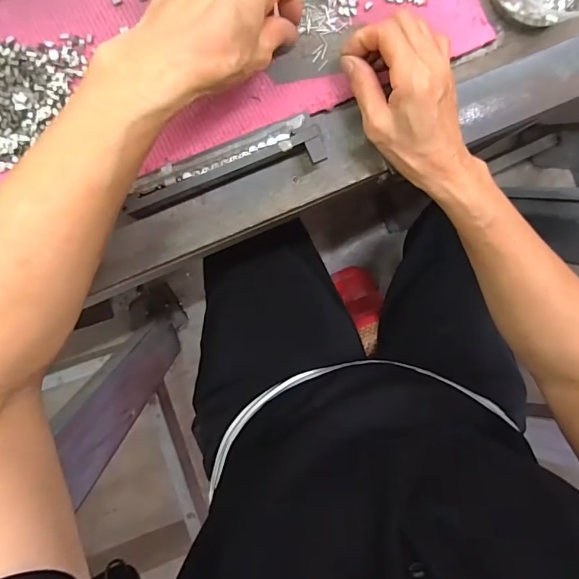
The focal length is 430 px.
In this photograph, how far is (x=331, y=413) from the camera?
0.39m

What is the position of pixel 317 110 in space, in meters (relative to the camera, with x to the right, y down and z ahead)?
(0.023, -0.144, 0.325)

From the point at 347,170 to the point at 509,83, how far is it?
0.517 ft

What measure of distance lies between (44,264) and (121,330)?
33.85 inches

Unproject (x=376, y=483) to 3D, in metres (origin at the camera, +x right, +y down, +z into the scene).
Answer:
(0.057, 0.122, 0.283)

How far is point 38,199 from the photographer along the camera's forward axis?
22.3 centimetres

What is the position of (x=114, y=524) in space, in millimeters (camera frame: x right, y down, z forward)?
(-383, 519, 1079)

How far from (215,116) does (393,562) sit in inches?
12.02

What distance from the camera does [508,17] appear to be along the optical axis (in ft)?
1.05

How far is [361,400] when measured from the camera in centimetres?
40.6

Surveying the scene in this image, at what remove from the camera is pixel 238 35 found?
23.6 centimetres

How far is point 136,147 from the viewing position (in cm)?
23.2

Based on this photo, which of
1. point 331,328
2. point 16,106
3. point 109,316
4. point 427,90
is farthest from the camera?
point 109,316

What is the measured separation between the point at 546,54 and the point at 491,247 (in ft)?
0.60

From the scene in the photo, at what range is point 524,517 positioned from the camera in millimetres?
223

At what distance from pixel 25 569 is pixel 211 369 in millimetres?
352

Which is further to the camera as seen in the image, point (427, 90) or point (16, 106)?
point (16, 106)

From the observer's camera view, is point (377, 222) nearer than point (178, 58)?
No

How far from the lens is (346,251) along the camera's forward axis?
1052 millimetres

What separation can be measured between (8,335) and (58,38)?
0.23 meters

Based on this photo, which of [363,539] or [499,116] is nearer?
[363,539]

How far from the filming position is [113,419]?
2.465ft

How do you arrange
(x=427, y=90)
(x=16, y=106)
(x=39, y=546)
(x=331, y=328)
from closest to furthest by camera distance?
(x=39, y=546) → (x=427, y=90) → (x=16, y=106) → (x=331, y=328)
